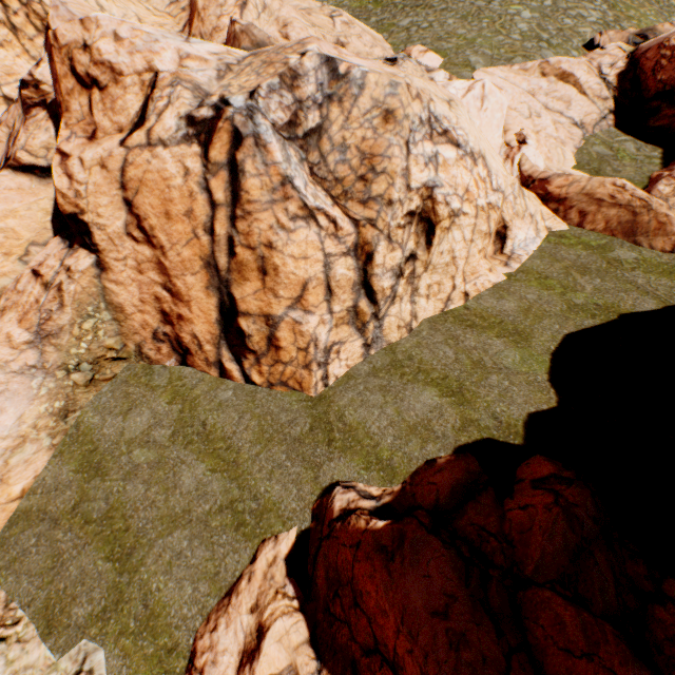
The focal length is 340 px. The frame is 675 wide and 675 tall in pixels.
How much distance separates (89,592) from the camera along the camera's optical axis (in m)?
7.90

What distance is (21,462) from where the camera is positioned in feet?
31.7

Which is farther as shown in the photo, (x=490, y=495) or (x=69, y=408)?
(x=69, y=408)

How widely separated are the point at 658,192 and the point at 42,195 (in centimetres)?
2512

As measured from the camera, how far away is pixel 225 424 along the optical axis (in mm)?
10336

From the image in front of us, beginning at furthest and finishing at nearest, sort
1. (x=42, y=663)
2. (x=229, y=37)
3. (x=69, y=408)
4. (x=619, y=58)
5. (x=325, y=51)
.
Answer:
(x=619, y=58)
(x=229, y=37)
(x=69, y=408)
(x=325, y=51)
(x=42, y=663)

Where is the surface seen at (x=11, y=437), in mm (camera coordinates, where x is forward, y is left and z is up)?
(9562, 9249, -2824)

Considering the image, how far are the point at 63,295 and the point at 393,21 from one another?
3200 centimetres

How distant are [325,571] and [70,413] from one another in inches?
372

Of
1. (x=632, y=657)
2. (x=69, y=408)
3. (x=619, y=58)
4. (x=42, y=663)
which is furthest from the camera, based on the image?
(x=619, y=58)

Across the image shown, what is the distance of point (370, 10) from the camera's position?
29422mm

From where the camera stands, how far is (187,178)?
31.1ft

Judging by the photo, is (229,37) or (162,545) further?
(229,37)

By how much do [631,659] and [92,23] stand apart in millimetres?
18958

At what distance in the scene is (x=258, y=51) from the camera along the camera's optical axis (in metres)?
10.9

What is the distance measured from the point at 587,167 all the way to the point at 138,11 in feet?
90.0

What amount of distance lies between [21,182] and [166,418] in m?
10.4

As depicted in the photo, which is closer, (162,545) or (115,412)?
(162,545)

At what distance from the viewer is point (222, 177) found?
928 cm

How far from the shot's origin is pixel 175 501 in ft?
29.5

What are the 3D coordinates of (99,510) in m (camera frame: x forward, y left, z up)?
(9.13, 6.44, -4.69)

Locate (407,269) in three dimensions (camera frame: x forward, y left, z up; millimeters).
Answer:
(10742, -2232, 2165)

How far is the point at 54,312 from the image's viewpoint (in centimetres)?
1026
